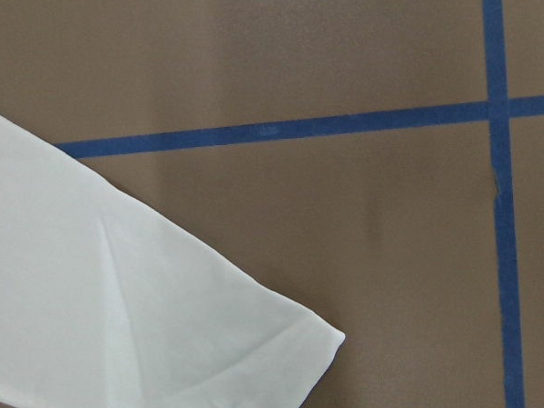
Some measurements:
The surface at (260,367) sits 0.237 m from the camera.
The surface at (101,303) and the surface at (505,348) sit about 0.225 m from each other.
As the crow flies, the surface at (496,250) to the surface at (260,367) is 0.142 m.
